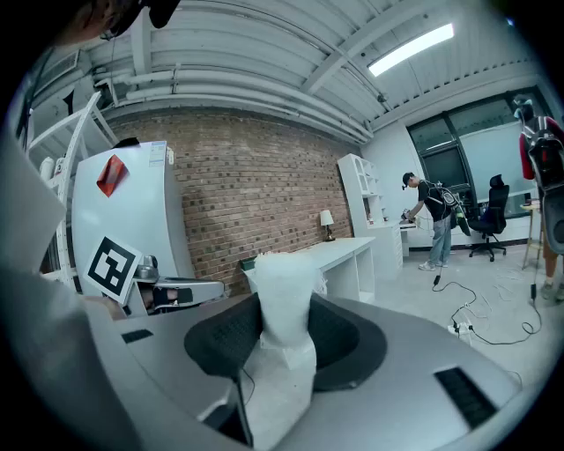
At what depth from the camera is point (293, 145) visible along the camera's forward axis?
1.707m

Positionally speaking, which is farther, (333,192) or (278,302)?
(333,192)

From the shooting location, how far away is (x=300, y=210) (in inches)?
64.17

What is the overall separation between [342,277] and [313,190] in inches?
46.20

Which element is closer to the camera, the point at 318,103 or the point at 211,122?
the point at 211,122

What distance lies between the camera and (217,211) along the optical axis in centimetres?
113.8

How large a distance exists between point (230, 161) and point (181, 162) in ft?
1.562

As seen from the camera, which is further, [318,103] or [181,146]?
[318,103]

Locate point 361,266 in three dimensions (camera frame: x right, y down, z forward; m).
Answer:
(0.890, 0.483, 1.382)

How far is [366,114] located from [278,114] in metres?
2.078

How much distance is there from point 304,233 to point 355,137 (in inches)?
102.04

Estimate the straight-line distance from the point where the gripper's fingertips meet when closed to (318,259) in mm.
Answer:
997

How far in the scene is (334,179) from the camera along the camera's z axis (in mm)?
2094

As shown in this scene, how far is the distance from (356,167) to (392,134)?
1.593 m

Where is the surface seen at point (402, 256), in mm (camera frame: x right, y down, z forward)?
(1948, 531, 1755)

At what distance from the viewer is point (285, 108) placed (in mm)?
1519

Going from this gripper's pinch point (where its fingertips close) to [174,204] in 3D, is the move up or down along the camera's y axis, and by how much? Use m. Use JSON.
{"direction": "up", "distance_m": 0.174}

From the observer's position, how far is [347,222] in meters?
2.144

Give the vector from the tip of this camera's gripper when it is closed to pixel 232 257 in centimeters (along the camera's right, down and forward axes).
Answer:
(-48.2, 25.1, 105.7)

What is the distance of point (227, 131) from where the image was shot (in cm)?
124.5

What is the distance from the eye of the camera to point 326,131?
2.206 metres

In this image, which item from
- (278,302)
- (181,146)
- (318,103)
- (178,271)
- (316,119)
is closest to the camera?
(278,302)

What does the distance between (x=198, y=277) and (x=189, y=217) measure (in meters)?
0.534

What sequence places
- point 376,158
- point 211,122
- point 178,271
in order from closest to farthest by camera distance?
point 178,271 → point 211,122 → point 376,158

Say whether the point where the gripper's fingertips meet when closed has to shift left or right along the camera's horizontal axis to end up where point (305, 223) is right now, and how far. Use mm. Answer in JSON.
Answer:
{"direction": "right", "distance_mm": 262}

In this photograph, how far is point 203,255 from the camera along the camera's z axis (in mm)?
1034

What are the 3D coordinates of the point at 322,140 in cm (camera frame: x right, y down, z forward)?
(67.6, -150.9, 209.3)
